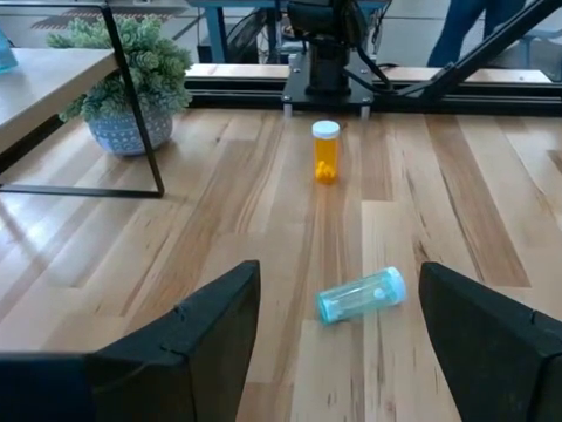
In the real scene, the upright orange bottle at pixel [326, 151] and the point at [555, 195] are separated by two hundred thirty-nine millimetres, point to point.
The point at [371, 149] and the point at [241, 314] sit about four hundred one millimetres from each other.
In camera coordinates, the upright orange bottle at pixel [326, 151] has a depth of three hundred eighty-four millimetres.
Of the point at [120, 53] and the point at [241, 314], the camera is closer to the point at [241, 314].
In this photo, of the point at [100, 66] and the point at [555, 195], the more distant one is the point at [555, 195].
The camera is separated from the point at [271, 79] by five hundred ninety-six millimetres.
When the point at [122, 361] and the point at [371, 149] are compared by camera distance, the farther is the point at [371, 149].
